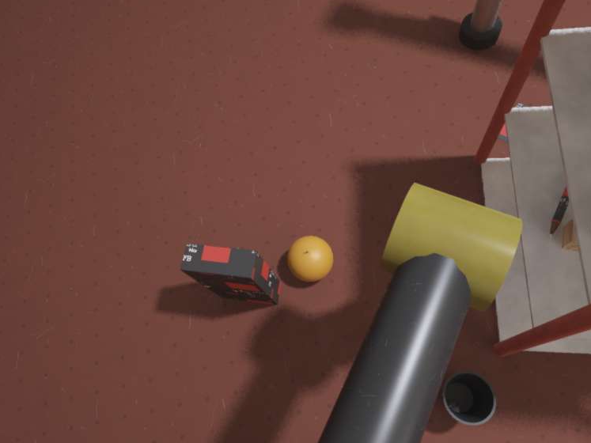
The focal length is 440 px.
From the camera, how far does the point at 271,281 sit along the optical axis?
709 millimetres

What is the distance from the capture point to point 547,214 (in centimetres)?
59.5

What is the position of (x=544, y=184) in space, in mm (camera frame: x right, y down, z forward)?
(340, -50, 611)

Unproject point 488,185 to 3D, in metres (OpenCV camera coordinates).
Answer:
(0.338, -0.063, 0.782)

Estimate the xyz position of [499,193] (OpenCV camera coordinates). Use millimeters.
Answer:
(354, -49, 774)

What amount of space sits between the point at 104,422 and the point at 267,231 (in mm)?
423

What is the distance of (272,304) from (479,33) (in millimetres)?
653

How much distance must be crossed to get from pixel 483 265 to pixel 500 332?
401mm

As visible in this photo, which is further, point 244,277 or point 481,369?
point 481,369

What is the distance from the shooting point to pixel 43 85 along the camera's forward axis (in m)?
1.046

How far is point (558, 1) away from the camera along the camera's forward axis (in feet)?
1.548

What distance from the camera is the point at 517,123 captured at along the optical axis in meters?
0.650

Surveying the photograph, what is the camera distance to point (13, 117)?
102.3cm

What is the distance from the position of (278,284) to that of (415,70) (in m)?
0.513

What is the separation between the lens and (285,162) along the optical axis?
868 millimetres

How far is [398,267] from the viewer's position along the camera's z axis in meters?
0.383

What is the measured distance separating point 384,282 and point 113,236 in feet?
1.726

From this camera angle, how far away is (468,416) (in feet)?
2.066

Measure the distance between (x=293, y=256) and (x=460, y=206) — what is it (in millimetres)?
382
